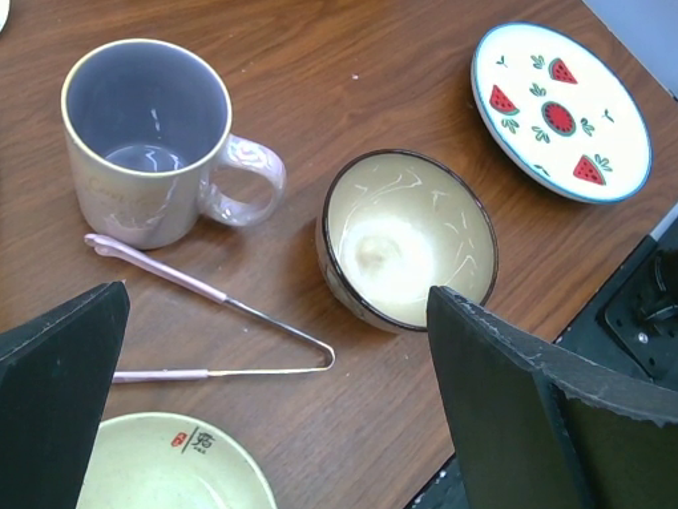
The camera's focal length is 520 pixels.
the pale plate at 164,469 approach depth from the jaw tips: 0.7 centimetres
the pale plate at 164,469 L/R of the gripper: left
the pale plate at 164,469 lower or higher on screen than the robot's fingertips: lower
